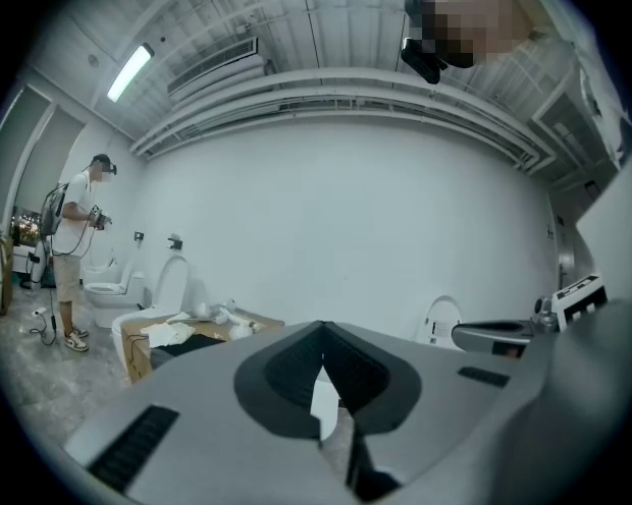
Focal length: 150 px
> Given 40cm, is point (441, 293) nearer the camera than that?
no
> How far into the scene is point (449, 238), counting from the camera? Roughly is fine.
Looks like 94cm.
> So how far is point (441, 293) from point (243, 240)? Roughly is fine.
Around 158cm, point to point.
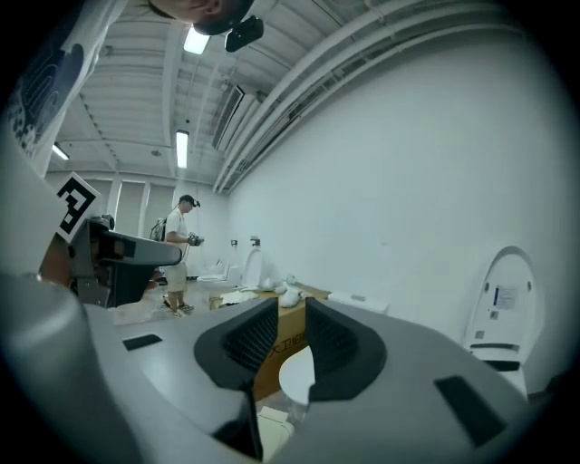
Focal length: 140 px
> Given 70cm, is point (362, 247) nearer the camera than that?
no
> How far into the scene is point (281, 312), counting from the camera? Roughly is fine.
Looks like 75cm.
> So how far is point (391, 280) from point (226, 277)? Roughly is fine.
Around 228cm, point to point.
